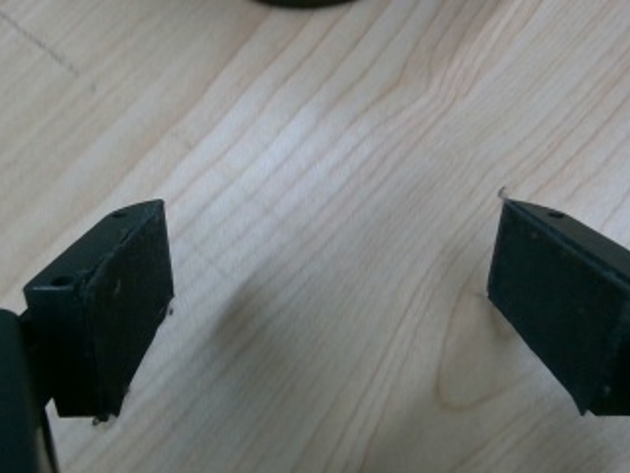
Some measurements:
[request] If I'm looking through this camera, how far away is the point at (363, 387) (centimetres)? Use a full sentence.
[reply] Seen from the camera, the point at (363, 387) lies at a depth of 10.5 centimeters.
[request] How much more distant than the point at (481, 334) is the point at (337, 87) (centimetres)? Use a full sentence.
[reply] Taking the point at (481, 334) as the reference, the point at (337, 87) is farther away by 2.7 centimeters.
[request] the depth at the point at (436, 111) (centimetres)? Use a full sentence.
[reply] The point at (436, 111) has a depth from the camera of 12.7 centimeters.
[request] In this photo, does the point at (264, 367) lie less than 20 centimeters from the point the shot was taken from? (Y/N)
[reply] Y
